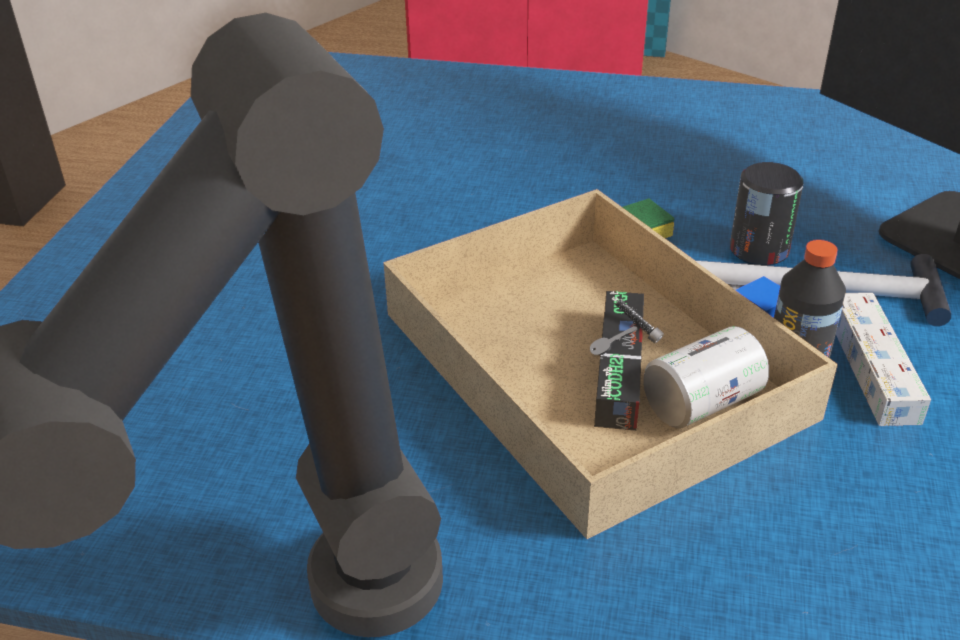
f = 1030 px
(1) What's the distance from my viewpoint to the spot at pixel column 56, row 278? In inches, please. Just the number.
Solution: 50.7
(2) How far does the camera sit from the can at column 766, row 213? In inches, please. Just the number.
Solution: 48.7
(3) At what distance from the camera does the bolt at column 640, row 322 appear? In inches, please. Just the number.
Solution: 43.9
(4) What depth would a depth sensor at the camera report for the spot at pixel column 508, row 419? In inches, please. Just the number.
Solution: 39.8
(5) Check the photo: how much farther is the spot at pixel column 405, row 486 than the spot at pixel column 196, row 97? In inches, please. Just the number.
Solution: 6.9
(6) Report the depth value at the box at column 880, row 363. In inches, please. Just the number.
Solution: 42.6
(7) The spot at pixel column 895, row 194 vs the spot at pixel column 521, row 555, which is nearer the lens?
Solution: spot at pixel column 521, row 555
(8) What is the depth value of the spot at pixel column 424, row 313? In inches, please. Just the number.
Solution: 43.9
